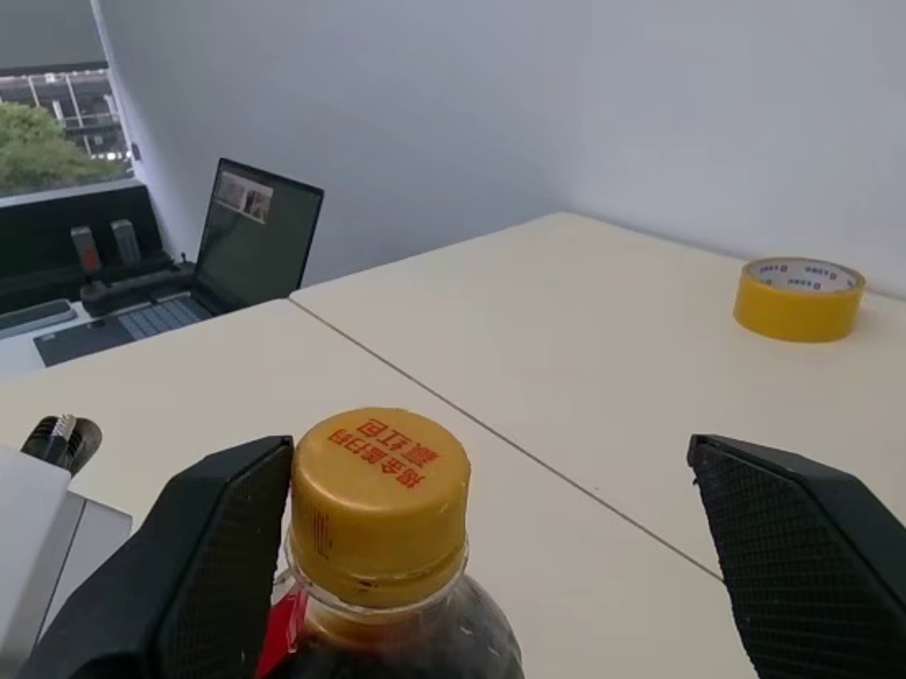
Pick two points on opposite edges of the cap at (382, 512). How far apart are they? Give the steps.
Actual size ≈ 3.3 cm
Opposite edges: (382, 408), (382, 609)
Size in the image = 609 − 408 = 201 px
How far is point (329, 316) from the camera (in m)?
0.596
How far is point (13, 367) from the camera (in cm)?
84.0
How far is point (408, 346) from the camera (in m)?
0.529
